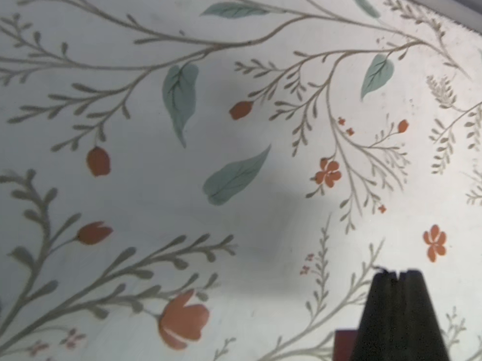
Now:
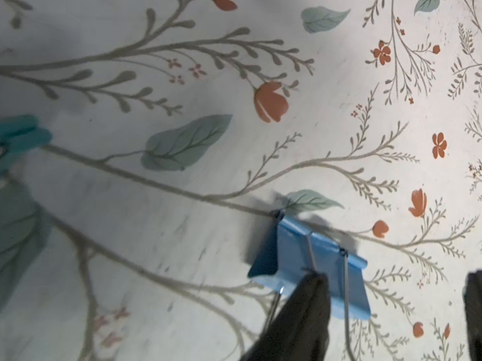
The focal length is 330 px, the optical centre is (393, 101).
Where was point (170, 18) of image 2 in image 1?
[21, 294]
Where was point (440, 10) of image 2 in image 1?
[397, 75]
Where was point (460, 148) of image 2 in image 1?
[466, 228]
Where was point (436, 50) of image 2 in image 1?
[403, 126]
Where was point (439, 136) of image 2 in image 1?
[433, 230]
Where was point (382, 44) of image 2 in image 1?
[325, 161]
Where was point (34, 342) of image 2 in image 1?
out of view
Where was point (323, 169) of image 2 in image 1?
out of view
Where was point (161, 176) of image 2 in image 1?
out of view
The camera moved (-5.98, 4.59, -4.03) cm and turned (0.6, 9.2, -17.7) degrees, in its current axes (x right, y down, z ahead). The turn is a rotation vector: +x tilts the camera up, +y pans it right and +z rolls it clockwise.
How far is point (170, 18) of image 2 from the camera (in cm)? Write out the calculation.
Match in image 1: (21, 294)
Lens distortion: small, but non-square pixels can throw off triangulation
Estimated depth ~ 12.1 cm
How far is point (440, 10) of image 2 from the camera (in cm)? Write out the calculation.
Match in image 1: (397, 75)
Lens distortion: small, but non-square pixels can throw off triangulation
Estimated depth ~ 24.0 cm
